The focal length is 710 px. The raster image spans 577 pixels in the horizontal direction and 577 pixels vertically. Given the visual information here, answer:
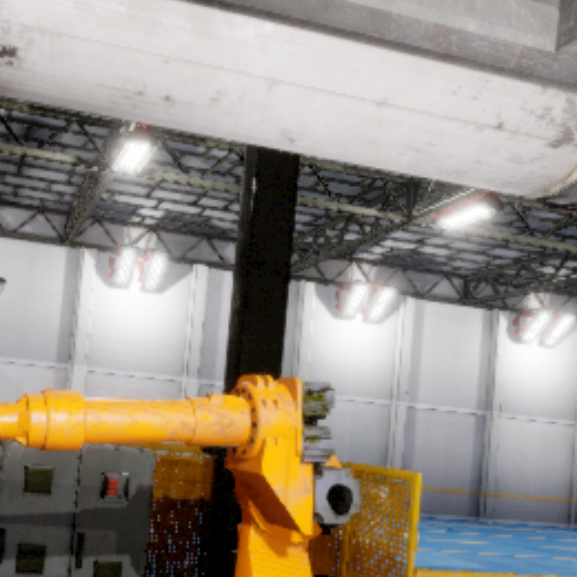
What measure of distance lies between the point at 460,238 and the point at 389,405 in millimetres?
6488

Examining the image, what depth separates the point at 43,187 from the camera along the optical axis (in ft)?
68.2

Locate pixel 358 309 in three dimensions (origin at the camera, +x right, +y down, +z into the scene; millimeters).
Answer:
(2271, 885, 26525)

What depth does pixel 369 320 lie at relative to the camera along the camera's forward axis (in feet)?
88.5

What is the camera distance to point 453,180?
2.35 meters

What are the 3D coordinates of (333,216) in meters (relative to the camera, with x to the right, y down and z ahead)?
(1.16, -2.04, 22.69)

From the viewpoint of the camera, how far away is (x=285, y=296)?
23.0 ft

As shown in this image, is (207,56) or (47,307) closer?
(207,56)

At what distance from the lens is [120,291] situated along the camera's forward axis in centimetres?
2333

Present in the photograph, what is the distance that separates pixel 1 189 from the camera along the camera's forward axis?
21078 mm

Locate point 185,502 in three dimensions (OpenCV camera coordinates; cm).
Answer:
(-104, 217, 694)

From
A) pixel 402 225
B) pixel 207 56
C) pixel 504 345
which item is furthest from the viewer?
pixel 504 345

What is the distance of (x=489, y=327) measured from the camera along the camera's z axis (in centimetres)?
2937

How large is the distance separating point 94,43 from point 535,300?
30.4 meters

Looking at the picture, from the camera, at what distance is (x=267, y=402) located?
227cm

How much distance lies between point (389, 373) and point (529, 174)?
25.3 metres

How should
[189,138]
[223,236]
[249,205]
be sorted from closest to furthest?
[249,205] → [189,138] → [223,236]

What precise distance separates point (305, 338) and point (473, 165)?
23594 millimetres

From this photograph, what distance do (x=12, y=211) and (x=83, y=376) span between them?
580 centimetres

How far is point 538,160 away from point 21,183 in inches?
800

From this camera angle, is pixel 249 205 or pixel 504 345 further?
pixel 504 345

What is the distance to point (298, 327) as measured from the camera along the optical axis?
2574 cm

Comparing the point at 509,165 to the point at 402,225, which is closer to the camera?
the point at 509,165
